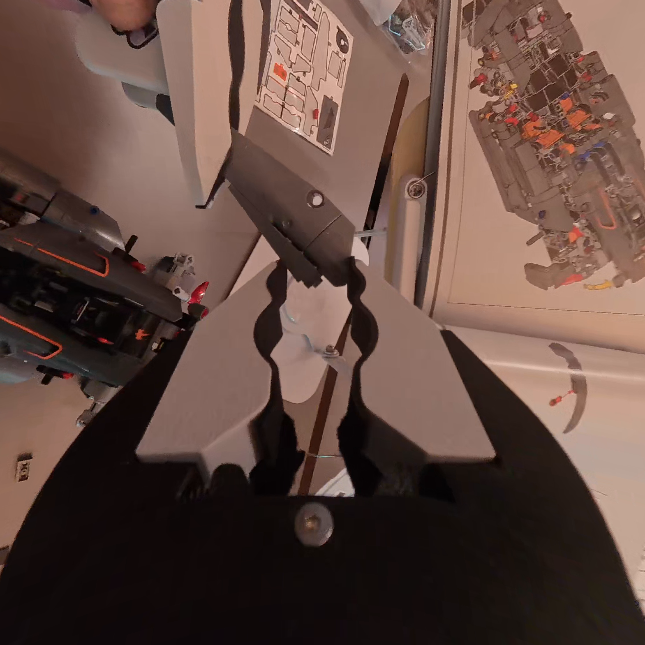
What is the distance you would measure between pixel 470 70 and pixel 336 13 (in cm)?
26.9

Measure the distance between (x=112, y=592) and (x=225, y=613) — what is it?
0.60 inches

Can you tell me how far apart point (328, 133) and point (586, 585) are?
1.378 feet

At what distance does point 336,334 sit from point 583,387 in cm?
27.6

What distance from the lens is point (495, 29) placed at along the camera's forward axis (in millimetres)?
190

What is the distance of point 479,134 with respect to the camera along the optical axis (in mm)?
197

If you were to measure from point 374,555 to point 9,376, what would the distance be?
0.238 meters

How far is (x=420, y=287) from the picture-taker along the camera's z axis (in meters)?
0.227

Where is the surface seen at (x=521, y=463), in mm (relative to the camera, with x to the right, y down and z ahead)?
(37, 26, 64)

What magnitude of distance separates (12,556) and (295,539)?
0.138 feet

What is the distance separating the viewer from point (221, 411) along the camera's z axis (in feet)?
0.236

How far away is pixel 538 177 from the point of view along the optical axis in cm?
19.5

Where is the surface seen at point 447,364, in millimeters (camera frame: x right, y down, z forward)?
(31, 10, 84)

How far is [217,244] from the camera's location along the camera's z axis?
309 millimetres

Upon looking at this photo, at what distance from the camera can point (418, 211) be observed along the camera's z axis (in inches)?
8.43

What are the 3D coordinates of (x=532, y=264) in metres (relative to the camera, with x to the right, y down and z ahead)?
(0.132, -0.038, 0.206)

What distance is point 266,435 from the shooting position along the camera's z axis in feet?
0.241

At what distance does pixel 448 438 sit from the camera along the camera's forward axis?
68mm
